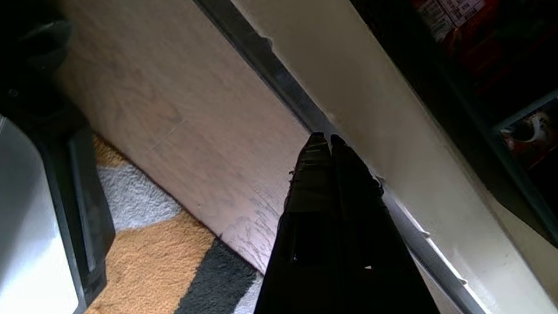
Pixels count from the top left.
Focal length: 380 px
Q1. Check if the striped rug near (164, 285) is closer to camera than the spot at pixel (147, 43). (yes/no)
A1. No.

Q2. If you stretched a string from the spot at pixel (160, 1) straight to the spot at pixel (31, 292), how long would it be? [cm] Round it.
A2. About 33 centimetres.

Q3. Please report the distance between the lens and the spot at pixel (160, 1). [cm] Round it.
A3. About 45 centimetres.

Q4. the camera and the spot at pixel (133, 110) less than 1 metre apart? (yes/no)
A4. Yes.

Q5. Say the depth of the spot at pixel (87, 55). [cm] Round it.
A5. About 47 centimetres.

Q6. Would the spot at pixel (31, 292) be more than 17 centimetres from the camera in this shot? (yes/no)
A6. Yes.

